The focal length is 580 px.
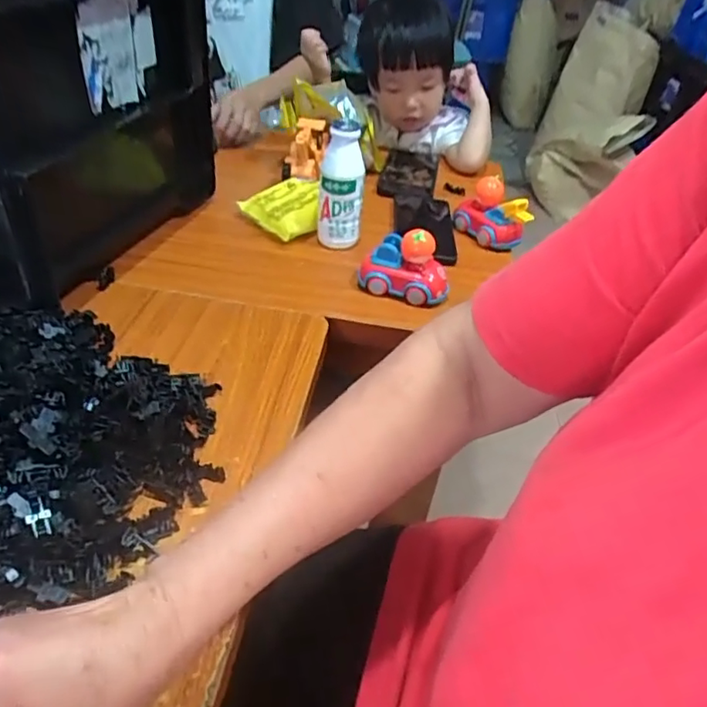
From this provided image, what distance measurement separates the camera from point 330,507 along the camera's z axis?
327 mm

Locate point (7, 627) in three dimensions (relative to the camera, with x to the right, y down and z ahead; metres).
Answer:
(-0.151, 0.120, 0.251)

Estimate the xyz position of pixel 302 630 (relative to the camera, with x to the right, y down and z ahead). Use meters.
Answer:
(-0.045, 0.244, 0.508)

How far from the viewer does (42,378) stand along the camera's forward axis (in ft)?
1.383

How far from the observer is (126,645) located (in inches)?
10.42

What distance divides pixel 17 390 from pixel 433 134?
804 millimetres

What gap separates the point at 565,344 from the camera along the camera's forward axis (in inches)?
11.38

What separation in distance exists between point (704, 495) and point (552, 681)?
94mm

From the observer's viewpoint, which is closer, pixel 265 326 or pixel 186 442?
pixel 186 442

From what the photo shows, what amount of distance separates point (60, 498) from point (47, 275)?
25.0cm

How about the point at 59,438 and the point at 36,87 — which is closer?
the point at 59,438

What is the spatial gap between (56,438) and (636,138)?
7.828 ft

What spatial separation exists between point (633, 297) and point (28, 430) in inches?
14.65

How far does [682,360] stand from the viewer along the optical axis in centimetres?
21.5

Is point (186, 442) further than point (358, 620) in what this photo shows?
No

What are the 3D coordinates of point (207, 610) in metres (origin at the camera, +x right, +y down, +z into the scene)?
(-0.073, 0.128, 0.287)

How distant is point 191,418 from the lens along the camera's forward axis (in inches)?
18.23

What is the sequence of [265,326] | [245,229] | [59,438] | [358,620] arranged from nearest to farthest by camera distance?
[59,438], [358,620], [265,326], [245,229]

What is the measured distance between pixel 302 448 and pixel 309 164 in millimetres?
569

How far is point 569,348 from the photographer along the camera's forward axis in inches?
11.40

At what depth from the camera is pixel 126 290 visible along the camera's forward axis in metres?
0.594

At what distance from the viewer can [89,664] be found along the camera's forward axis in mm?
253

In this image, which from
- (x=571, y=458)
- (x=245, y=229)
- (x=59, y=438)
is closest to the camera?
(x=571, y=458)
